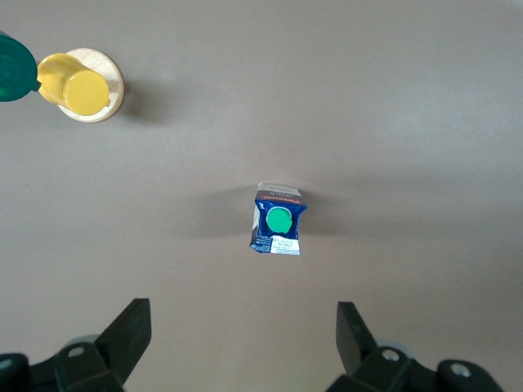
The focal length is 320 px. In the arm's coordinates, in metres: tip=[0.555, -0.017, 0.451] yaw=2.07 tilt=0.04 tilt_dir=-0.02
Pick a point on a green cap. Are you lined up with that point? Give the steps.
Green cap: at (279, 216)
Spot straight below the gripper: (260, 222)
Gap right in the picture: about 0.025 m
Gap up in the picture: about 0.010 m
Picture right, in the arm's axes = (cos(yaw), sin(yaw)) = (cos(2.07), sin(2.07)) = (-0.479, 0.878)
Picture up, in the arm's axes = (-sin(yaw), cos(yaw)) = (-0.878, -0.479)
Move = gap right * picture right + gap up * picture up = 0.025 * (-0.479, 0.878) + 0.010 * (-0.878, -0.479) = (-0.021, 0.017) m
Goal = tip + move = (0.555, -0.017) + (-0.021, 0.017) = (0.534, 0.000) m
Length of the move = sqrt((-0.021)^2 + 0.017^2) = 0.027 m
Lined up (within 0.02 m)? 0.027 >= 0.02, so no
